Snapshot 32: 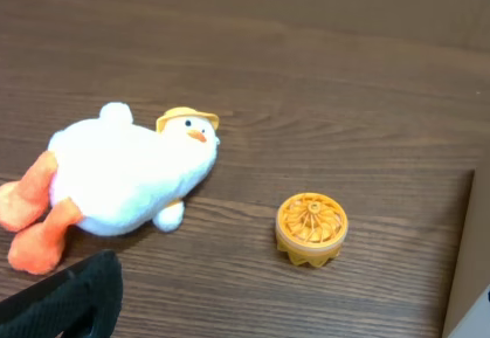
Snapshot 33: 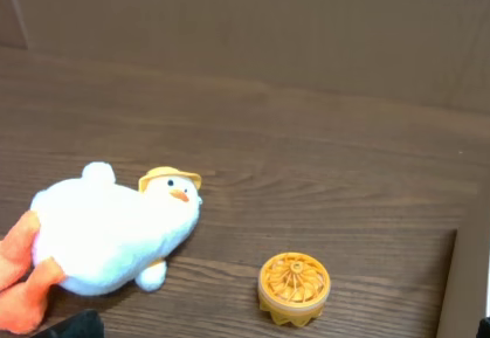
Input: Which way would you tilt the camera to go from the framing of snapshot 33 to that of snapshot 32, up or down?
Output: Down
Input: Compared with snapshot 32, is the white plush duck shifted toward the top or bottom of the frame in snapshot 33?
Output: Bottom
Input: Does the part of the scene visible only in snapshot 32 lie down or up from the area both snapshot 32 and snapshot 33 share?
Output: Down
